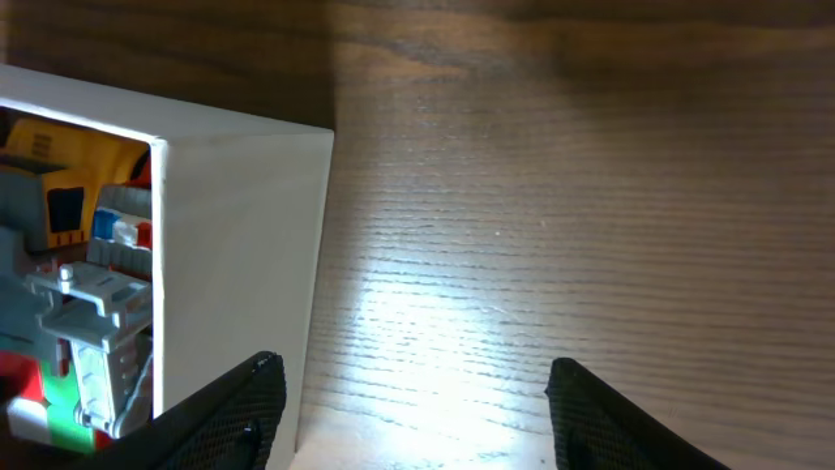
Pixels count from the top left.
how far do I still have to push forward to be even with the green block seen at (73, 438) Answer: Around 0.063 metres forward.
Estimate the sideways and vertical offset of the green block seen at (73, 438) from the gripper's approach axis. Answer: You'd move 0.156 metres left and 0.094 metres down.
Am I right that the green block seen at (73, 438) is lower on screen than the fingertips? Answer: Yes.
